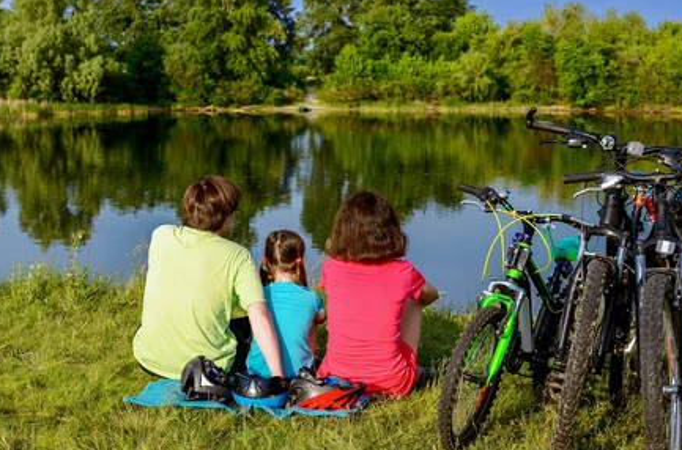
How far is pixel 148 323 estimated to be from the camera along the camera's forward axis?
4087 millimetres

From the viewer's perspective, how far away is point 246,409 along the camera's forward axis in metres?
3.64

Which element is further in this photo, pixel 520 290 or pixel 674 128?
pixel 674 128

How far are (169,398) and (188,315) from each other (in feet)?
1.42

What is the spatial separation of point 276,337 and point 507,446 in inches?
48.5

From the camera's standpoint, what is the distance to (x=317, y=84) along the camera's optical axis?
68892 millimetres

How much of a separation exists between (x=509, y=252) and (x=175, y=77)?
5431cm

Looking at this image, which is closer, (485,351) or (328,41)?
(485,351)

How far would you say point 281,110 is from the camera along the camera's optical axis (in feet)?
187

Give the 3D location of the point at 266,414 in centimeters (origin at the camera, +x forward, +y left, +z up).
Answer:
(365, 31, -80)

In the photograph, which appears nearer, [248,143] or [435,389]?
[435,389]

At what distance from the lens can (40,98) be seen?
145 ft

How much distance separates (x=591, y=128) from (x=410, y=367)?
3569cm

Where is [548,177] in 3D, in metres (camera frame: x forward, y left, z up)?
(20.82, -5.05, 1.17)

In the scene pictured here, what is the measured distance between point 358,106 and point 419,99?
4386 mm

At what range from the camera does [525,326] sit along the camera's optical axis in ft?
10.9

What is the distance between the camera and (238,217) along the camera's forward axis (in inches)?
591

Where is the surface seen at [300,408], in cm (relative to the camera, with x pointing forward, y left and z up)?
(364, 17, -78)

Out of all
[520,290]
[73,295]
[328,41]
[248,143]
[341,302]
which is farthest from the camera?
[328,41]

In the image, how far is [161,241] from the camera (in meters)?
4.09

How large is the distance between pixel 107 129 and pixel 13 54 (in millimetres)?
11299

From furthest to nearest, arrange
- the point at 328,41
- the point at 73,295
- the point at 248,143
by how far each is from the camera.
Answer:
the point at 328,41, the point at 248,143, the point at 73,295

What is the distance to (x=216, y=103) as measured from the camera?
5716 cm
